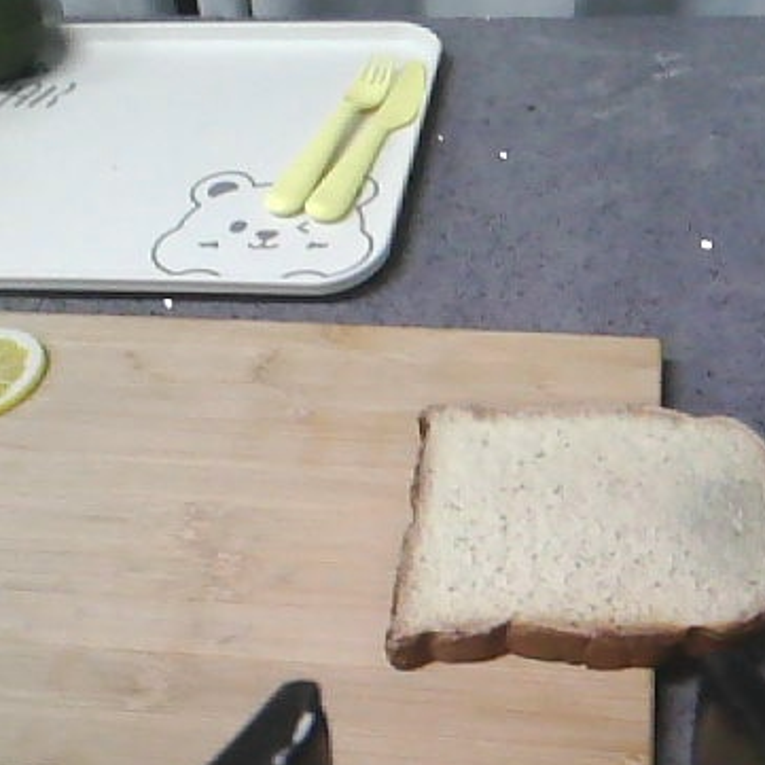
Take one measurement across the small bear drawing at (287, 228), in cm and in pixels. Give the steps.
Actual span ≈ 10.3 cm
Edges: (178, 223), (366, 232)
Span in the image = √((366 - 178)² + (232 - 223)²) = 188 px
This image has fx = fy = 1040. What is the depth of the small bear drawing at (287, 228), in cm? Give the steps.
Distance from the camera = focal length · actual span / span in the image = 1040 · 10.3 / 188 = 57.0 cm
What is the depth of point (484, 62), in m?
0.674
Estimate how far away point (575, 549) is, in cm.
36.8
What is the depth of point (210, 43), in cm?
69.7
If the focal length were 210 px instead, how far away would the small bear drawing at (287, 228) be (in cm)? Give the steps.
Distance from the camera = focal length · actual span / span in the image = 210 · 10.3 / 188 = 11.5 cm
